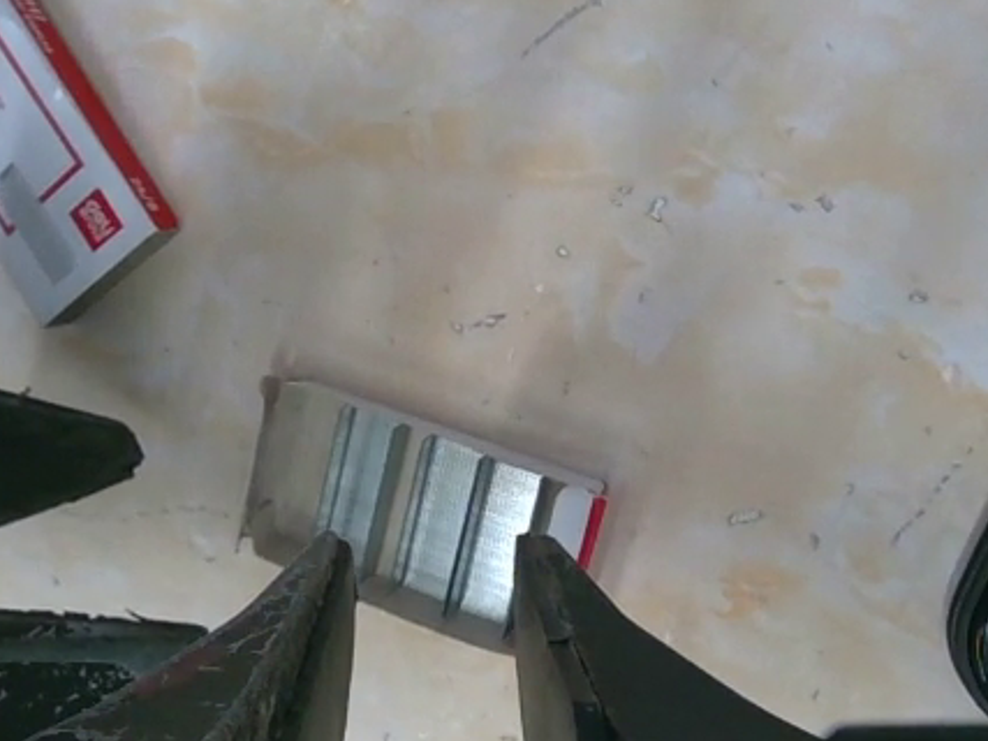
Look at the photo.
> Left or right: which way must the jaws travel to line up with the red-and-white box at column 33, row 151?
Looks like left.
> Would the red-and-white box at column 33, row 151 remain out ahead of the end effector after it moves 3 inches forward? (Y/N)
Y
